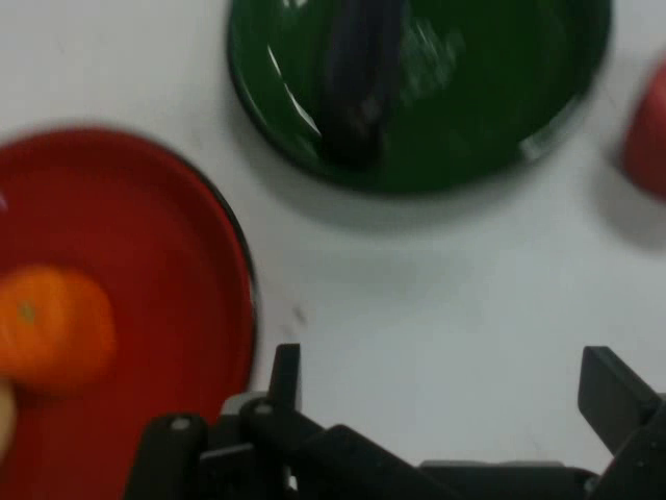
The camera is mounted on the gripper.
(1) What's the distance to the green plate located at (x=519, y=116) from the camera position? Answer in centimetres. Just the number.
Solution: 36.5
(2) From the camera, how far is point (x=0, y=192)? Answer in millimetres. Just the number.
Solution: 390
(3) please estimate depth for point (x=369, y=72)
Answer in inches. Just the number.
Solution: 13.9
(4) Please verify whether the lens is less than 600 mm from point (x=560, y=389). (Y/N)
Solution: Y
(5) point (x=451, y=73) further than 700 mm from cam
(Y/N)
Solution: N
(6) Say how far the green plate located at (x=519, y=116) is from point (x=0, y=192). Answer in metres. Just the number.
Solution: 0.316
